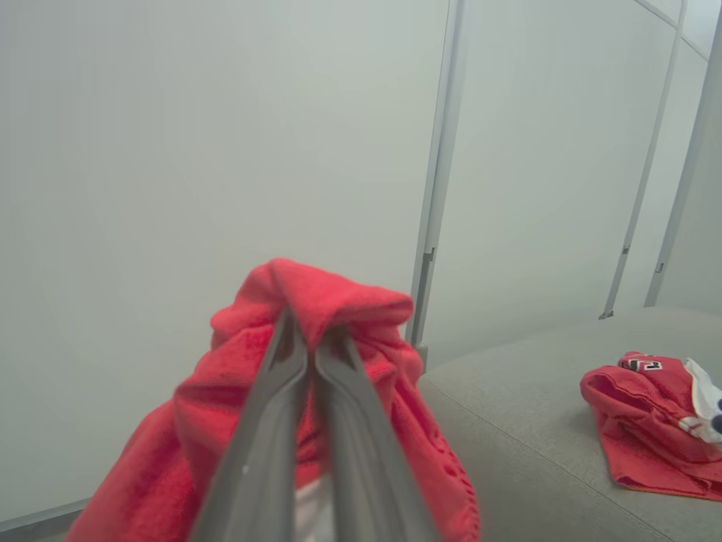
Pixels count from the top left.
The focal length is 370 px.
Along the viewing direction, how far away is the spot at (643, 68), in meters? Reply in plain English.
Relative to the camera, the spot at (643, 68) sits at a depth of 1.303 meters.
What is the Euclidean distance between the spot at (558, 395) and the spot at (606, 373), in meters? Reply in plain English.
Measured point to point, the spot at (558, 395) and the spot at (606, 373) are 0.116 meters apart.
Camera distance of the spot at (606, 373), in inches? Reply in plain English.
In this image, the depth of the spot at (606, 373) is roughly 18.4 inches.
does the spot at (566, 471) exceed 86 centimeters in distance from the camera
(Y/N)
N.
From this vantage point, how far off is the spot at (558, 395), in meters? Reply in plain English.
The camera sees the spot at (558, 395) at a depth of 0.567 meters.
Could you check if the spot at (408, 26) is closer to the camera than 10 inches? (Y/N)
N.
